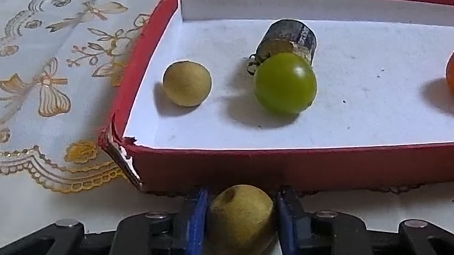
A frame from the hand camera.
The small tan fruit @ column 185, row 80 stays where it is. Does the green tomato @ column 285, row 83 need to be moved left or right to reach it?
left

Based on the image, is the green tomato @ column 285, row 83 less than 60 millimeters across? True or false?
true

Does the width of the small tan fruit @ column 185, row 80 fall short of 40 millimeters? True or false?
true

